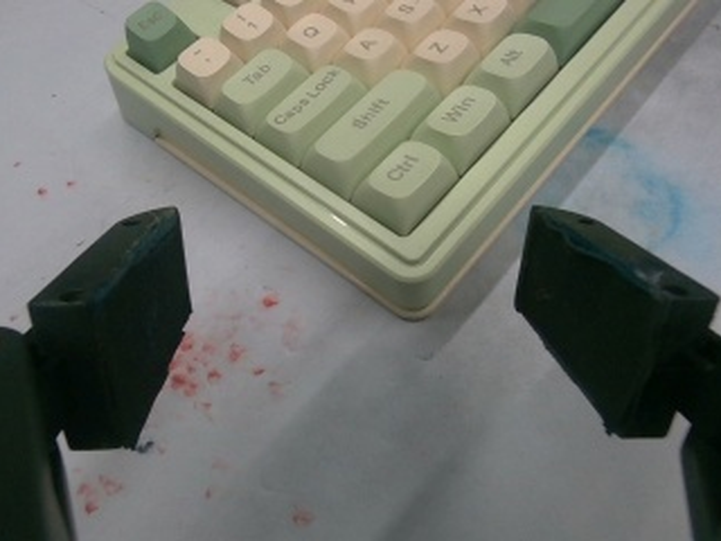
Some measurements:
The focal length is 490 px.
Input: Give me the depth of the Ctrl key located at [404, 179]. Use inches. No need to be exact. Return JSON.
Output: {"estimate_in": 5}
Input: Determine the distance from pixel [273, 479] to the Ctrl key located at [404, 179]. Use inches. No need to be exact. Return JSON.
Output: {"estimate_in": 3}
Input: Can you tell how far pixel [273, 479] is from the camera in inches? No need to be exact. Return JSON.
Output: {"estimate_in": 5}
